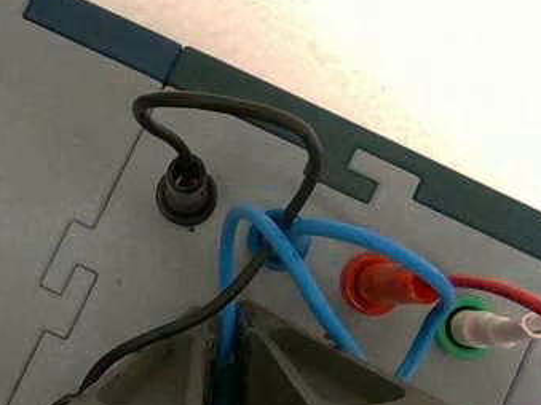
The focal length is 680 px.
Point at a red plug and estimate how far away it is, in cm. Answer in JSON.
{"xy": [379, 286], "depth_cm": 14.7}
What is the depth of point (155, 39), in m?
0.160
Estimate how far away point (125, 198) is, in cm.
15.7
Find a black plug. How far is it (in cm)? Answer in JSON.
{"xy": [185, 190], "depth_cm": 14.2}
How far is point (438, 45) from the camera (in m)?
0.251
